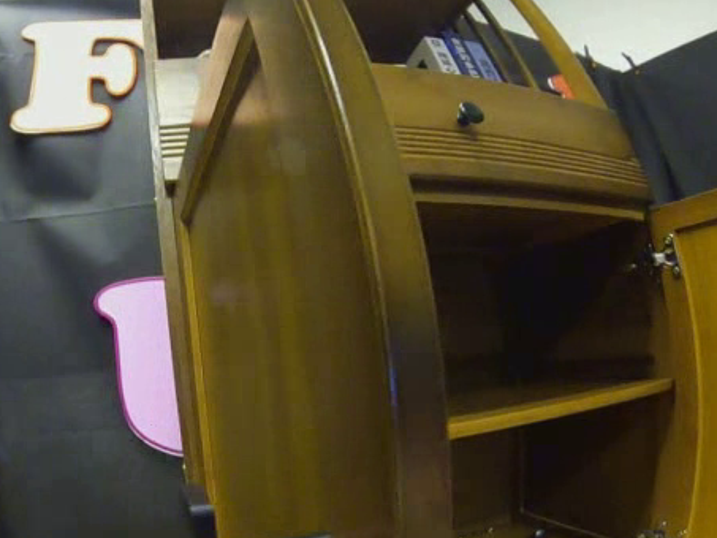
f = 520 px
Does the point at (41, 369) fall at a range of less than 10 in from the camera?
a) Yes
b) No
b
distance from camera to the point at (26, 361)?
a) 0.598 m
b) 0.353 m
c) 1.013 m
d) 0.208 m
a
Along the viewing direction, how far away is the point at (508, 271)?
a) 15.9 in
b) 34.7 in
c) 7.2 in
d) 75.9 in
b
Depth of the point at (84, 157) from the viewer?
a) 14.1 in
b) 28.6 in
b
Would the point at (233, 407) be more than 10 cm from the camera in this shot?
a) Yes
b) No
a
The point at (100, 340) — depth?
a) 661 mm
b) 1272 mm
a
